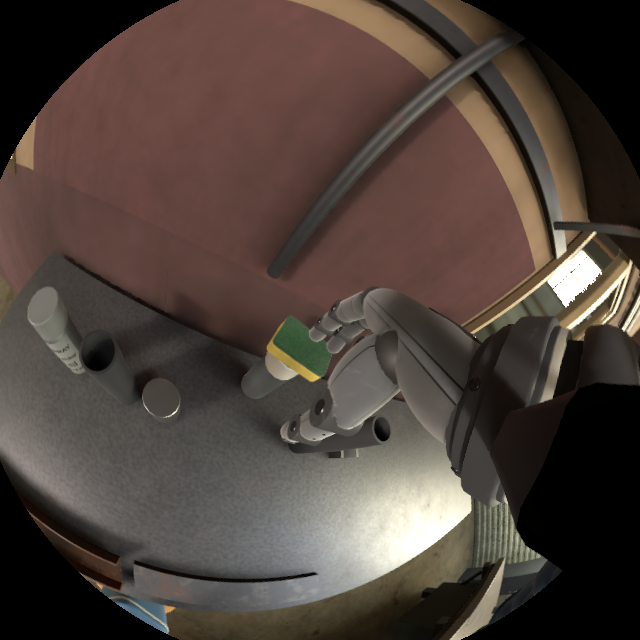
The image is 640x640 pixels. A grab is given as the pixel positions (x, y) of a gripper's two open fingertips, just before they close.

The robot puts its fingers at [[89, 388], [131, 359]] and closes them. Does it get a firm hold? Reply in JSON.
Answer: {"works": true}

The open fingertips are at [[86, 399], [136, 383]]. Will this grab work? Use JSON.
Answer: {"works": false, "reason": "slips"}

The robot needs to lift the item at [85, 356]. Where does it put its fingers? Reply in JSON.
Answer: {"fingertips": [[84, 379], [124, 342]]}

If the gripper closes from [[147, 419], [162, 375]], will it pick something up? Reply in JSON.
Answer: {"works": true}

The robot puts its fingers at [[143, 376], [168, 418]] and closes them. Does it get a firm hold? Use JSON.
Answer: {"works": false, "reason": "finger_hits_object"}

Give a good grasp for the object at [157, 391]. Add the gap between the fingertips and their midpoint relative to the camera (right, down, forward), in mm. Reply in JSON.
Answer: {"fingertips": [[148, 416], [180, 389]], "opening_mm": 84, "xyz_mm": [-273, 145, 278]}

